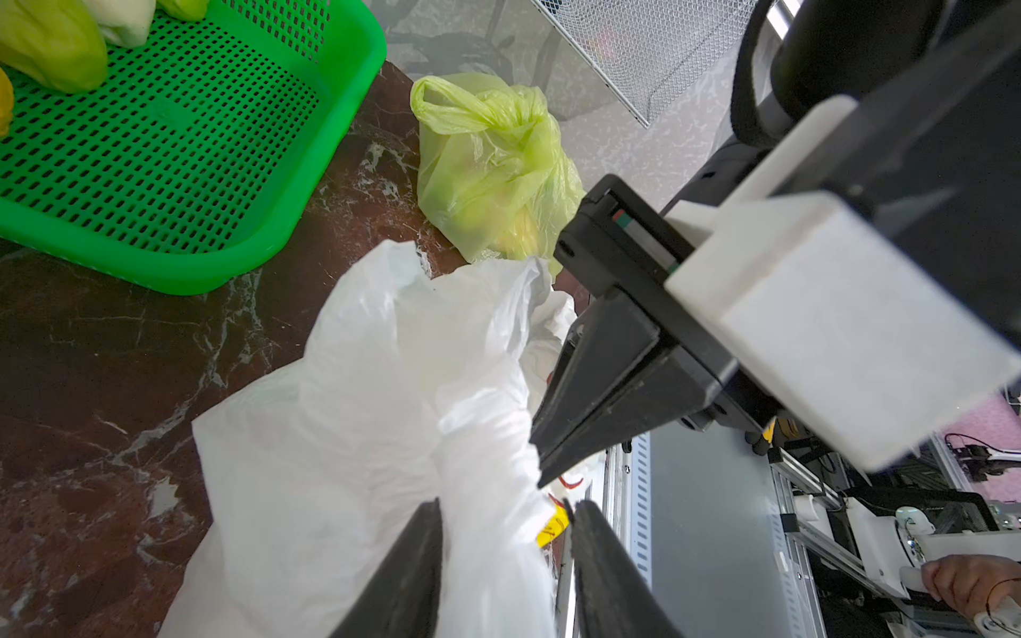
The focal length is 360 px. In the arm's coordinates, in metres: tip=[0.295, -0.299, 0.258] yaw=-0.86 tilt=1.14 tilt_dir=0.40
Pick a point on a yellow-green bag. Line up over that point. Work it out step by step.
Yellow-green bag: pixel (501, 191)
Spot straight below the gripper: (508, 519)
Offset right in the image: about 0.085 m
Offset up in the image: about 0.332 m
Image right, in the arm's axes = (cos(yaw), sin(yaw)) = (cos(-0.86), sin(-0.86)) = (0.652, -0.758)
Image up, in the arm's axes = (-sin(yaw), cos(yaw)) = (0.758, 0.652)
Move = offset right * image right + offset up * image up = 0.085 * (0.652, -0.758) + 0.332 * (0.758, 0.652) = (0.307, 0.152) m
Target = tip + move = (0.295, -0.299) + (0.307, 0.152) = (0.602, -0.147) m
Length of the move = sqrt(0.307^2 + 0.152^2) = 0.343 m
Already lined up (within 0.02 m)? 0.343 >= 0.02, so no
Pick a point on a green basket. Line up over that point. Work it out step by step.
Green basket: pixel (161, 174)
Spot straight below the gripper: (508, 519)
Offset right in the image: about -0.196 m
Offset up in the image: about 0.246 m
Image right, in the arm's axes = (cos(yaw), sin(yaw)) = (cos(-0.86), sin(-0.86)) = (0.652, -0.758)
Image up, in the arm's axes = (-sin(yaw), cos(yaw)) = (0.758, 0.652)
Move = offset right * image right + offset up * image up = -0.196 * (0.652, -0.758) + 0.246 * (0.758, 0.652) = (0.059, 0.309) m
Target = tip + move = (0.295, -0.299) + (0.059, 0.309) = (0.354, 0.010) m
Length of the move = sqrt(0.059^2 + 0.309^2) = 0.315 m
Already lined up (within 0.02 m)? 0.315 >= 0.02, so no
